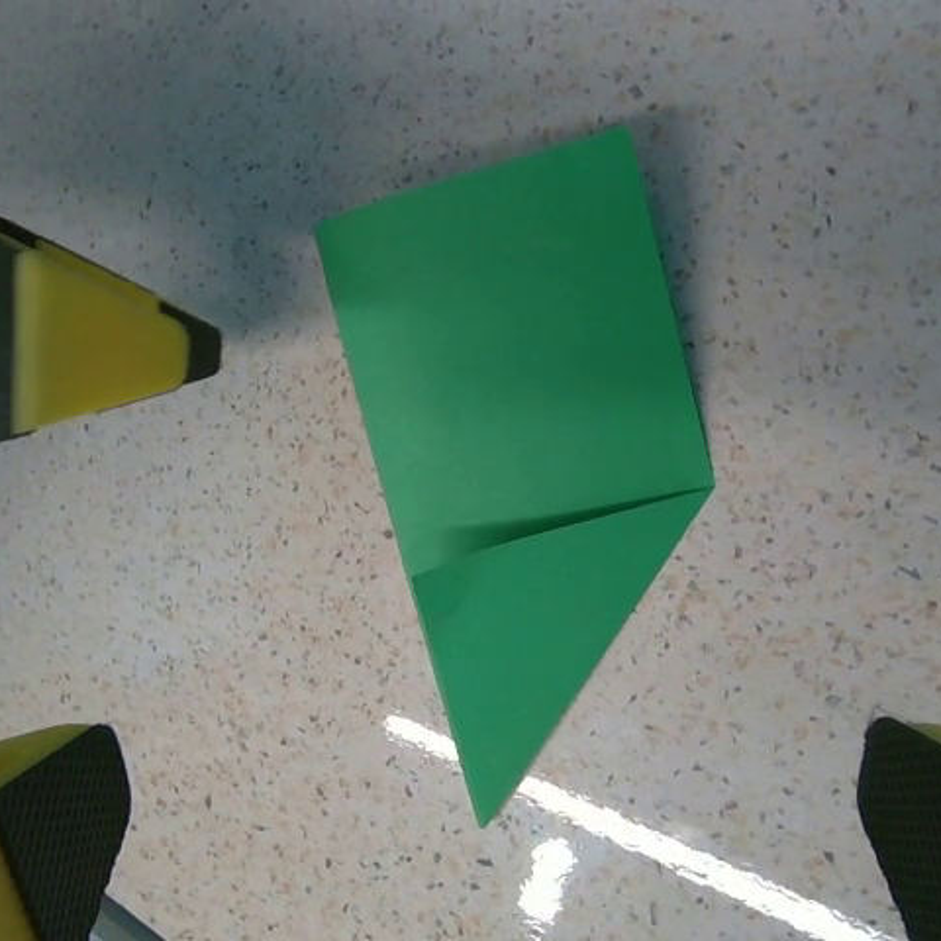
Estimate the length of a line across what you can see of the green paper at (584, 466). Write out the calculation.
Real size ≈ 9.2 cm
Endpoints: (393, 519), (703, 434)
Size in the image = √((703 − 393)² + (519 − 434)²) = 321 px
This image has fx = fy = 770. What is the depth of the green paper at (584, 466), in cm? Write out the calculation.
Distance = focal length × real size ÷ size in the image = 770 × 9.2 ÷ 321 = 22.1 cm
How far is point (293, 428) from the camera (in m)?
0.291
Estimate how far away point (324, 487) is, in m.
0.282
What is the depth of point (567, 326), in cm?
21.2
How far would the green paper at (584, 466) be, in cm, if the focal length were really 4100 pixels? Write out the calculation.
Distance = focal length × real size ÷ size in the image = 4100 × 9.2 ÷ 321 = 117.5 cm
